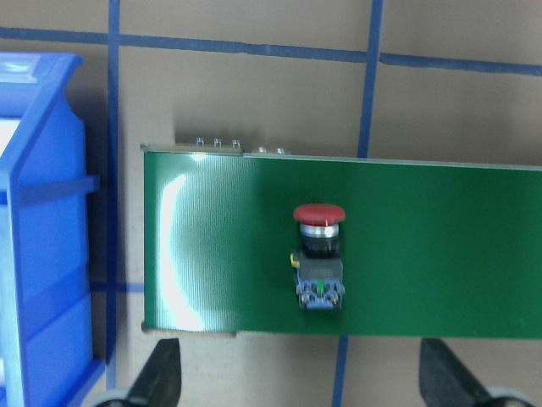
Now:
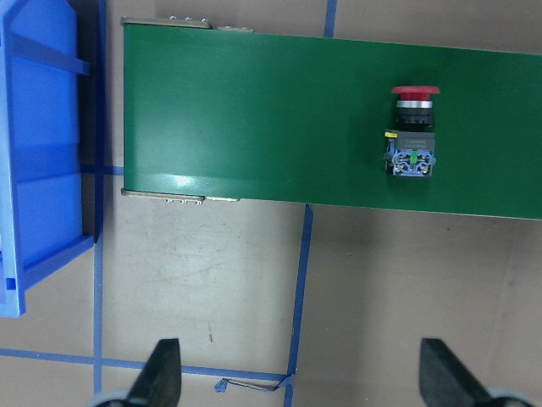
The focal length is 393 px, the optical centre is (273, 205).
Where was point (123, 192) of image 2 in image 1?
[144, 328]
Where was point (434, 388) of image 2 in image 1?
on the gripper
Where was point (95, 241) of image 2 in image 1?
[107, 363]
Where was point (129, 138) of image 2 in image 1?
[150, 273]
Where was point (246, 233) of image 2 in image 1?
[274, 350]
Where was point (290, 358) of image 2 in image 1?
out of view
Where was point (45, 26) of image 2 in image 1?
[53, 156]
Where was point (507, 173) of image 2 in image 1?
out of view
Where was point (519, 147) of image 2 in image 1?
out of view
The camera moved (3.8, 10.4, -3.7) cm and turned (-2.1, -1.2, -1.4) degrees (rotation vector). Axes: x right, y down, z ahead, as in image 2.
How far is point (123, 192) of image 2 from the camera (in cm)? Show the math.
Match in image 1: (144, 328)
Lens distortion: small
Corrected for the turn = (144, 328) rotated by (2.1, 1.2, 1.4) degrees = (152, 309)
Shift in y = 309 − 192 = 117 px
Pixels from centre = 309 − 205 = 104 px
Depth = (focal length × move down − pixels from centre × move ahead) / shift = (393 × 10.4 − 104 × (-3.7)) / 117 = (4087.2 − (-384.8)) / 117 = 4472 / 117 = 38.2 cm
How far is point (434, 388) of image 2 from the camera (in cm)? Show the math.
Match in image 1: it moves with the camera, so can't triangulate
Estimated depth ≈ 13.1 cm
